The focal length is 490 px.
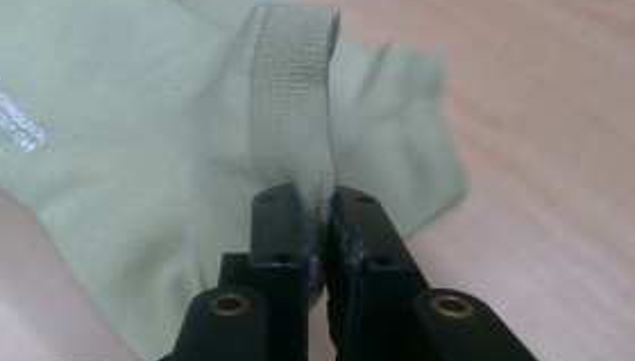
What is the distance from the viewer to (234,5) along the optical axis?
236mm

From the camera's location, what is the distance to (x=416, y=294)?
74 mm

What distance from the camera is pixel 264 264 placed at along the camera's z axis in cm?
7.2

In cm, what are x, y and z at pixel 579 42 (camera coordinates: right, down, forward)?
(12.0, -6.4, 24.7)

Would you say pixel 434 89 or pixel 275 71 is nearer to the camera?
pixel 275 71

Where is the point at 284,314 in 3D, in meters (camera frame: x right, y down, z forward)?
(-0.005, 0.020, 0.073)

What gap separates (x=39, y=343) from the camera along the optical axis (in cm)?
17.2

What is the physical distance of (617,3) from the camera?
25.7cm

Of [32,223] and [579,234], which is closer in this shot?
[32,223]

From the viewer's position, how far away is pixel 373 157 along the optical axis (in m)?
0.215

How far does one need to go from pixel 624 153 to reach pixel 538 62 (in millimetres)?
54

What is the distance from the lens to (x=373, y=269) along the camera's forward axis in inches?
2.86

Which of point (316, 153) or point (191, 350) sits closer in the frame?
point (191, 350)

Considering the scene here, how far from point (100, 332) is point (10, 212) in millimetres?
65

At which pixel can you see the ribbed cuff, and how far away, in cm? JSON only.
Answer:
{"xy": [298, 82], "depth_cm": 10.1}

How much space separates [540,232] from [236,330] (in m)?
0.179

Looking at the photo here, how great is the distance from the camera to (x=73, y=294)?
180mm

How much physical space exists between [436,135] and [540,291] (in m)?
0.076
